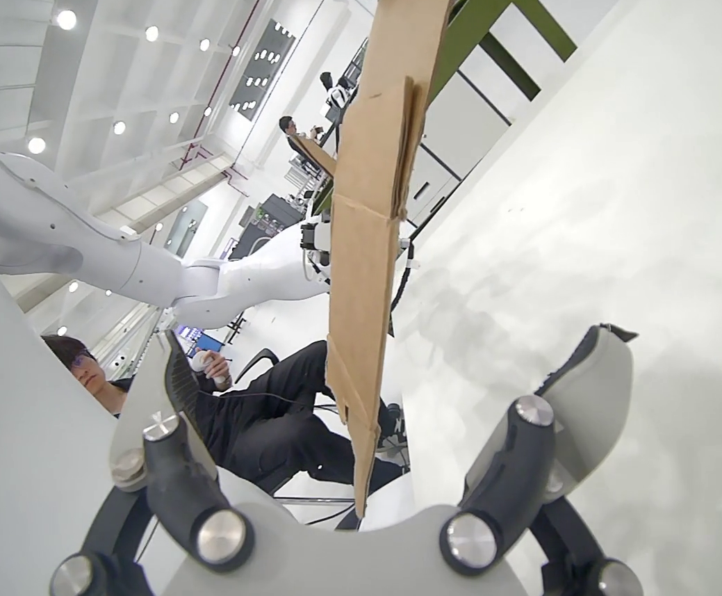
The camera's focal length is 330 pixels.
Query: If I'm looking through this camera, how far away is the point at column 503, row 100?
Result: 213.4 cm
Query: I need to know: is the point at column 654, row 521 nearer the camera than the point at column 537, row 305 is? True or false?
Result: true
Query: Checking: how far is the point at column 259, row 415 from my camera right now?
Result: 101.9 cm
